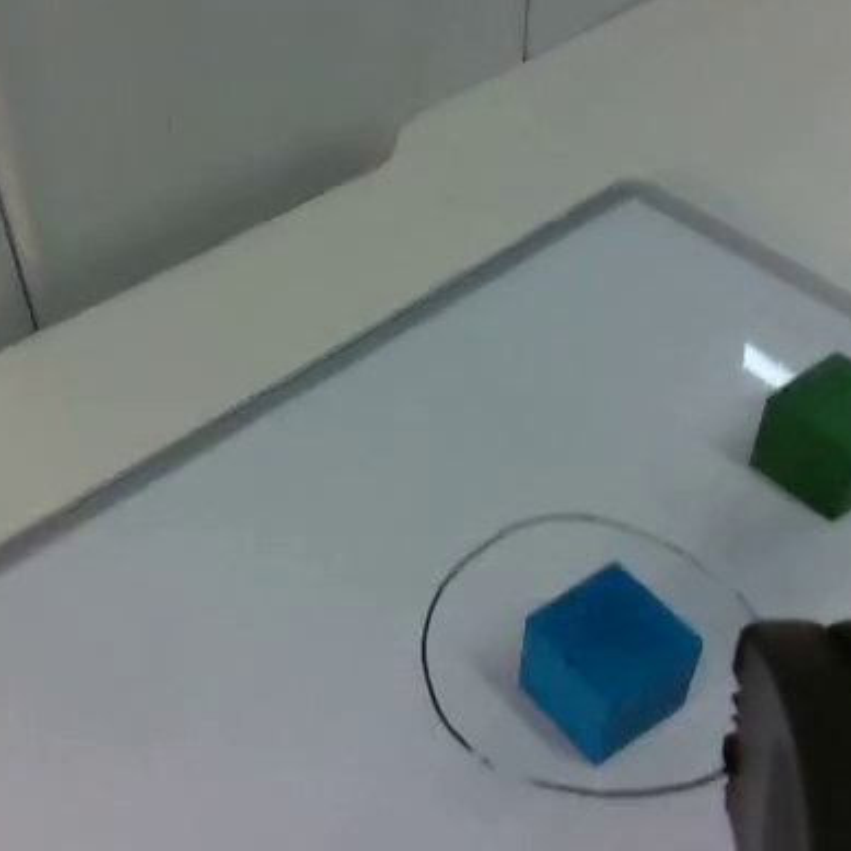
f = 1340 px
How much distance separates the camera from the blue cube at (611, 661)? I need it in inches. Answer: 20.1 inches.
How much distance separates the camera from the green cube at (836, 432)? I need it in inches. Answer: 23.3 inches.
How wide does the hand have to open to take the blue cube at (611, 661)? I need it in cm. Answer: 6.6 centimeters.
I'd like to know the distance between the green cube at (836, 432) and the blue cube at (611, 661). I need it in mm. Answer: 165 millimeters.
